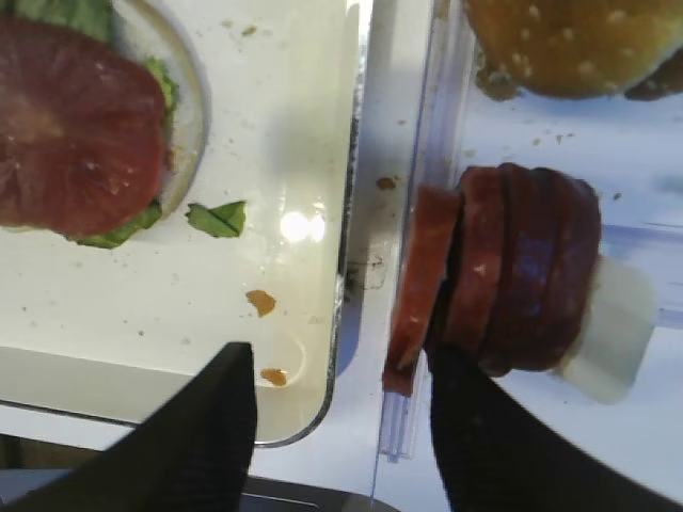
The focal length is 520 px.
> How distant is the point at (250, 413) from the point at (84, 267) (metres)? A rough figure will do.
Close to 0.13 m.
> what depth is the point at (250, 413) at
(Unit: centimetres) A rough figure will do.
Looks like 11 cm.
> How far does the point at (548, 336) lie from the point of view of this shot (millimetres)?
Roughly 139 mm.
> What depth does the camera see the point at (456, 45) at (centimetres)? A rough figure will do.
Roughly 17 cm.
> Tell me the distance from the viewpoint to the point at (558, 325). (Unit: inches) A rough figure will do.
Close to 5 in.
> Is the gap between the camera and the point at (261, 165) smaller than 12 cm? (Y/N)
N
